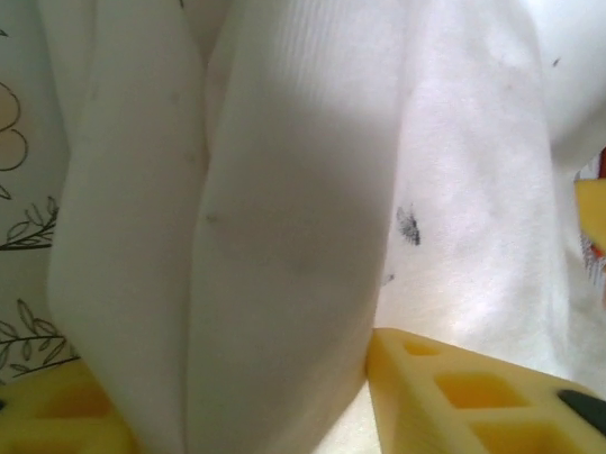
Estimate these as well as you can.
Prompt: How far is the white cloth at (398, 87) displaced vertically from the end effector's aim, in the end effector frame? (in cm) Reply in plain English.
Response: Roughly 5.3 cm up.

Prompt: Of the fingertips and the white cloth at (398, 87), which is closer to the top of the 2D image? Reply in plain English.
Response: The white cloth at (398, 87) is closer to the top edge than the fingertips.

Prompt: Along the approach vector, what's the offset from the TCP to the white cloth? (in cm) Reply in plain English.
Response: 1.2 cm or so.

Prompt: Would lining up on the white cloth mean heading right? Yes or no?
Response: yes

